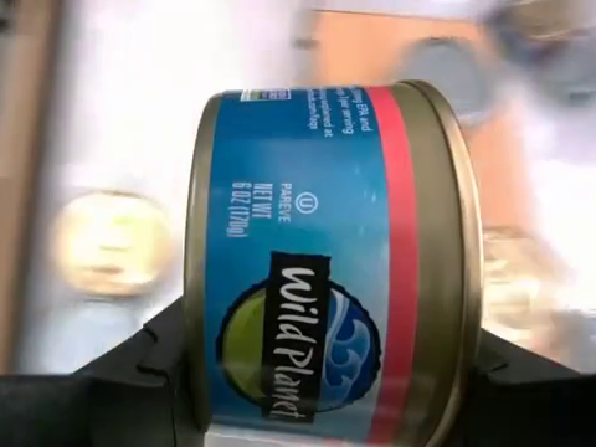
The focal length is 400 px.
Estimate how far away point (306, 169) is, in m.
0.067
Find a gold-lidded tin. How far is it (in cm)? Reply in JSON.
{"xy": [438, 349], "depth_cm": 6.2}
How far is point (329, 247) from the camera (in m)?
0.064
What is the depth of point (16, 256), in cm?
33.3
